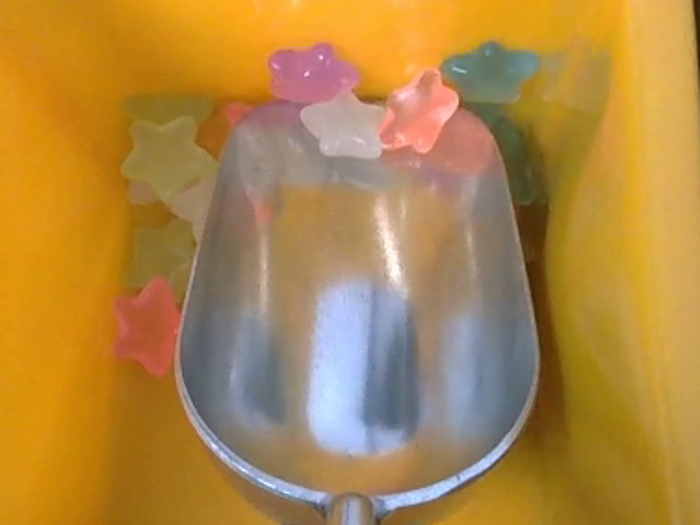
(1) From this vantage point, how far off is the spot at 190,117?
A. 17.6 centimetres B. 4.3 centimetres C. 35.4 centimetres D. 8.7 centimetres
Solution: A.
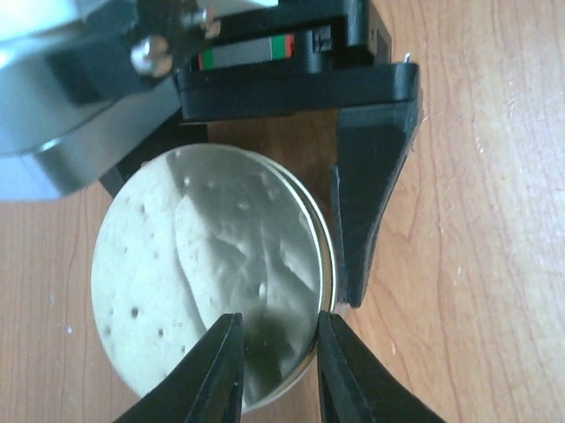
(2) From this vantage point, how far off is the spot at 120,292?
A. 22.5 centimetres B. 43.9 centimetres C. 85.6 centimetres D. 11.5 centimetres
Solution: D.
